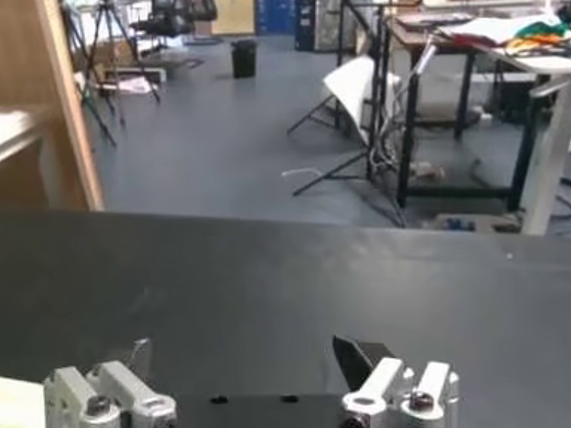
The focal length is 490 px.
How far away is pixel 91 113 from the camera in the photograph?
399.3 cm

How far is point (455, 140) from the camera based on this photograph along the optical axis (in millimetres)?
3248

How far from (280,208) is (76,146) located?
4.596 feet

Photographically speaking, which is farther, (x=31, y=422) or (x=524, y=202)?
(x=524, y=202)

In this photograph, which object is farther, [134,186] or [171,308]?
[134,186]

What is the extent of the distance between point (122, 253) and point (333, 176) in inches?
83.85

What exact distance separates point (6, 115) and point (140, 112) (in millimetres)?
3169

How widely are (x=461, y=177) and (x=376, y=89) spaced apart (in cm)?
78.9

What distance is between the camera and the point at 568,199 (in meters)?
2.442

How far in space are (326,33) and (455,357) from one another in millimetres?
6205

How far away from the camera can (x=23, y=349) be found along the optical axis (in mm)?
411

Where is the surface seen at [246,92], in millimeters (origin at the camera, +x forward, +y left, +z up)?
(4552, 379, 1115)

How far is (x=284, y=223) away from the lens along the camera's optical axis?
61.3 cm

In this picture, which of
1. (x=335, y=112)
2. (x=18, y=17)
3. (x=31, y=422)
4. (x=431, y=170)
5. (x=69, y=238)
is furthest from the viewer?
(x=335, y=112)

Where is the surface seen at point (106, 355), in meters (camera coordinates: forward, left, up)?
(0.407, 0.157, -0.125)

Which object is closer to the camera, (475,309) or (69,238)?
(475,309)

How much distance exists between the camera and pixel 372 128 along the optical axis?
228.6 cm

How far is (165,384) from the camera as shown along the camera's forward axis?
14.97 inches

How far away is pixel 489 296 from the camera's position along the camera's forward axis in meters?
0.488

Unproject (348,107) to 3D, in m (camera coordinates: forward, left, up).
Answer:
(3.101, -0.372, 0.648)

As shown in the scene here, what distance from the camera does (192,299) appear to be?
1.567 feet

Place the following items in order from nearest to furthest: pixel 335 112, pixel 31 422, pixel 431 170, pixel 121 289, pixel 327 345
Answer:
pixel 31 422, pixel 327 345, pixel 121 289, pixel 431 170, pixel 335 112

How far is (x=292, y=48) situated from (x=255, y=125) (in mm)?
3183
